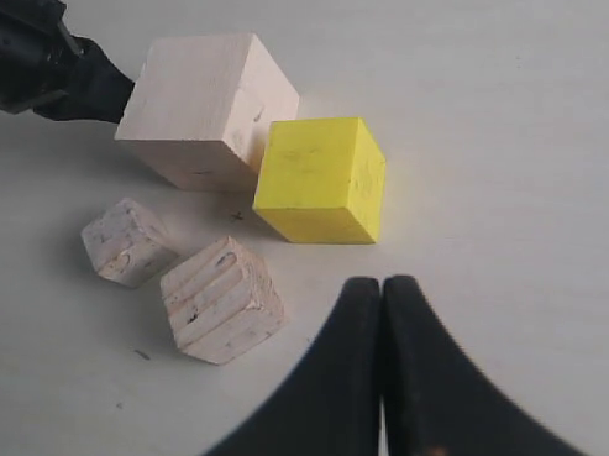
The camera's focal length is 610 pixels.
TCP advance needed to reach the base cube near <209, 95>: 10.6 in.
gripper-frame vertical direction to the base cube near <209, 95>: Down.
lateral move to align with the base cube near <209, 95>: Left by 4.0 in.
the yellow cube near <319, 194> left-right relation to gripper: Left.
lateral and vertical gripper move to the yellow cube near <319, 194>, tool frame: Left by 1.2 in / down by 2.7 in.
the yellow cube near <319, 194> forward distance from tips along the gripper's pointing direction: 8.4 in.
